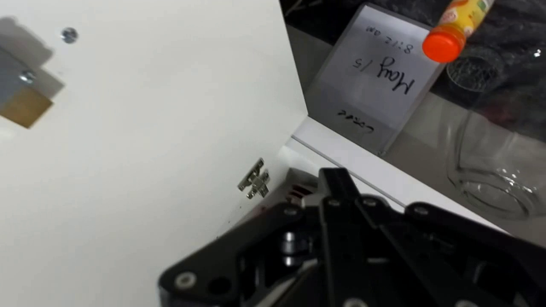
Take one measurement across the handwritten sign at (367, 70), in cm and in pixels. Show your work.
Physical span ~ 28.9 cm
Endpoints: (333, 48), (419, 103)
Span in the image = sqrt((419 - 333)**2 + (103 - 48)**2) = 102 px
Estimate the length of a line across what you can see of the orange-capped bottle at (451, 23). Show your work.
Physical span ~ 6.1 cm
Endpoints: (441, 17), (469, 36)
Span in the image = sqrt((469 - 441)**2 + (36 - 17)**2) = 34 px
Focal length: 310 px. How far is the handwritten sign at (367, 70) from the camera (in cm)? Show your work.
Distance from the camera = focal length * physical span / span in the image = 310 * 28.9 / 102 = 87.8 cm
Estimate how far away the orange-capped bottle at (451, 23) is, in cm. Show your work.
Distance from the camera = focal length * physical span / span in the image = 310 * 6.1 / 34 = 55.6 cm
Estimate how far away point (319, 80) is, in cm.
90.8
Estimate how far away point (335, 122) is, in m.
0.857
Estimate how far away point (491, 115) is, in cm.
72.4
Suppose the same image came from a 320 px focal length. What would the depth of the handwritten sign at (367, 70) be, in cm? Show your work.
Distance from the camera = focal length * physical span / span in the image = 320 * 28.9 / 102 = 90.7 cm
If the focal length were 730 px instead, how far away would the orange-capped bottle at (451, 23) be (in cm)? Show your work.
Distance from the camera = focal length * physical span / span in the image = 730 * 6.1 / 34 = 131.0 cm
